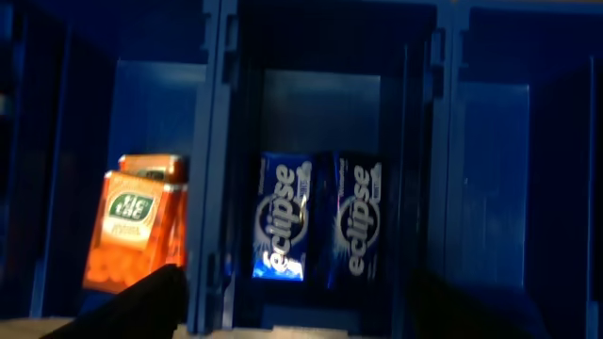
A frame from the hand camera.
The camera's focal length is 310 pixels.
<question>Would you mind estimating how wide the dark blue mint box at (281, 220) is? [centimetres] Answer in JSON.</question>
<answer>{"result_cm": 3.1}</answer>
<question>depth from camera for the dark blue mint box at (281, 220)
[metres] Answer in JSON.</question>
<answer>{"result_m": 0.180}</answer>
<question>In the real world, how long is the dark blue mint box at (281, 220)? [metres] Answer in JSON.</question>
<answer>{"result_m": 0.074}</answer>
